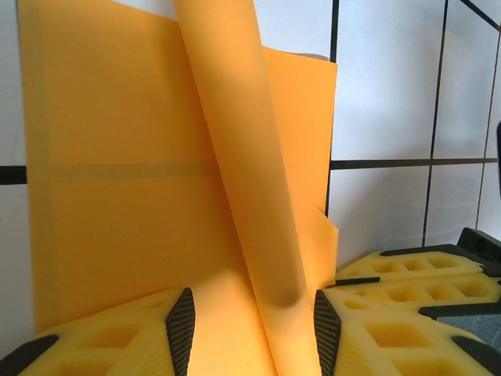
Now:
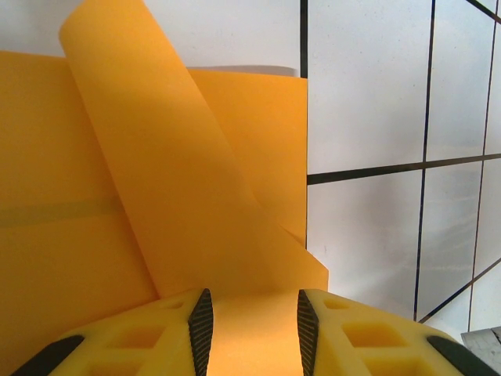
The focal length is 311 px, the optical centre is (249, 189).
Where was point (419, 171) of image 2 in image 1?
[427, 167]
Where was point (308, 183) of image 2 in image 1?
[330, 167]
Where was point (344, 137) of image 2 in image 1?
[363, 129]
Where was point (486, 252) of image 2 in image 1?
hidden
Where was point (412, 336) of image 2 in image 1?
on the gripper
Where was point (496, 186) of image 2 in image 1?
[495, 188]
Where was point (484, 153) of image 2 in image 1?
[485, 157]
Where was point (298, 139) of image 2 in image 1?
[325, 127]
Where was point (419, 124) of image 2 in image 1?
[428, 124]
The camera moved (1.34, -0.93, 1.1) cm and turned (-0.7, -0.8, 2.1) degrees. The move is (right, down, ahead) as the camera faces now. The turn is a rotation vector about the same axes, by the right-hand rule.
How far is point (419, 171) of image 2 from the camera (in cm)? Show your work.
Same point in image 1: (427, 167)
Lens distortion: small
Without the rotation = (427, 167) rotated by (0.7, 0.8, -2.1) degrees = (432, 156)
Disparity in y = 156 − 171 = -15 px
Pixels from centre = 156 − 189 = -33 px
Depth = (focal length × move down − pixels from centre × move ahead) / disparity = (311 × (-0.93) − (-33) × 1.1) / (-15) = (-289.23 − (-36.3)) / (-15) = -252.93 / (-15) = 16.9 cm
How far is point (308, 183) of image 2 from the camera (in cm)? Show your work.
Same point in image 1: (330, 167)
Lens distortion: small
Without the rotation = (330, 167) rotated by (0.7, 0.8, -2.1) degrees = (334, 160)
Disparity in x = 334 − 308 = 26 px
Pixels from centre = 334 − 249 = 85 px
Depth = (focal length × move right − pixels from centre × move ahead) / disparity = (311 × 1.34 − 85 × 1.1) / 26 = (416.74 − 93.5) / 26 = 323.24 / 26 = 12.4 cm
